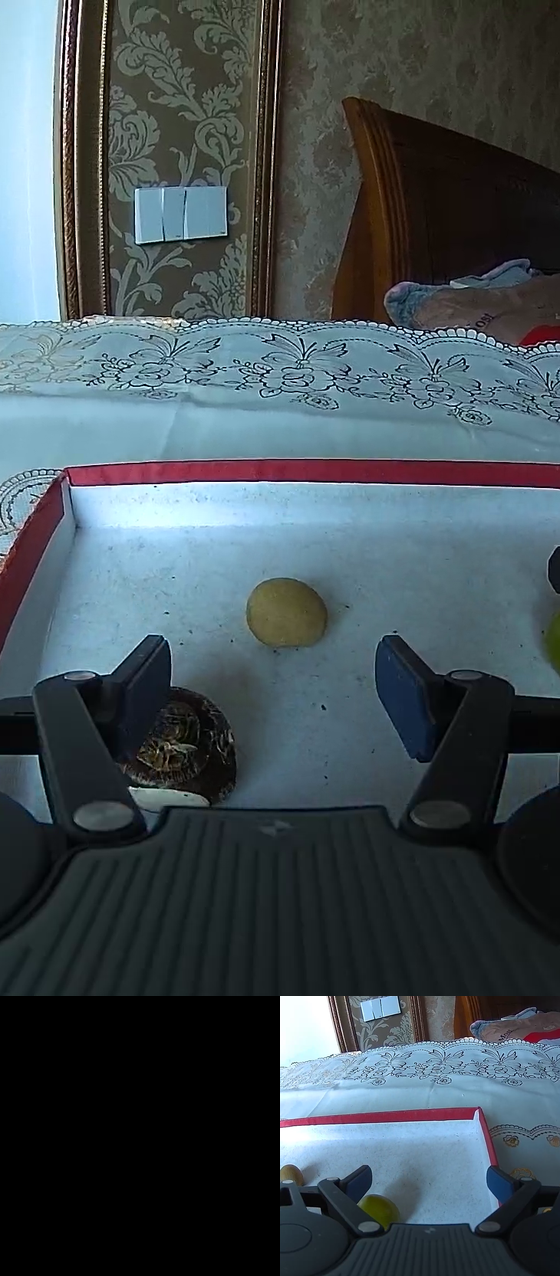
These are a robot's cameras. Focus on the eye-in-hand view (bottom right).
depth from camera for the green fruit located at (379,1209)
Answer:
Approx. 13.7 cm.
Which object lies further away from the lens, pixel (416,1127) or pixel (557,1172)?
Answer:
Pixel (416,1127).
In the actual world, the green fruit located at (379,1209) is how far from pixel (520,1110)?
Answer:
Approx. 21.5 cm.
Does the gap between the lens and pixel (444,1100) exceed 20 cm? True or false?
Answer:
True.
